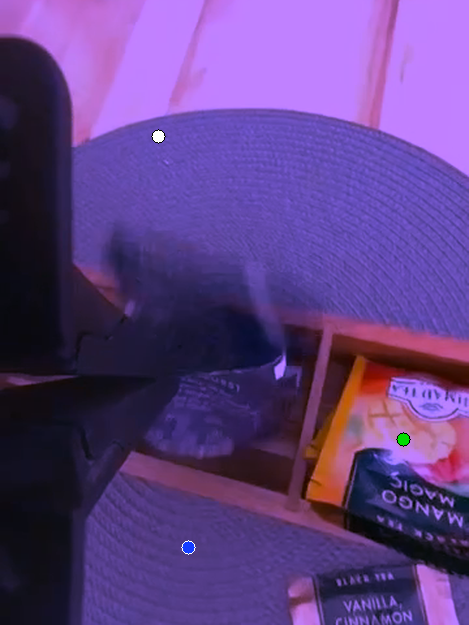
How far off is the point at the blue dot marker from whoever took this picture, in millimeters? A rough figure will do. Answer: approximately 185 millimeters
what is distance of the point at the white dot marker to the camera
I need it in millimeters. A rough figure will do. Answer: approximately 275 millimeters
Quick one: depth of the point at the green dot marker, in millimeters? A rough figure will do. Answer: approximately 141 millimeters
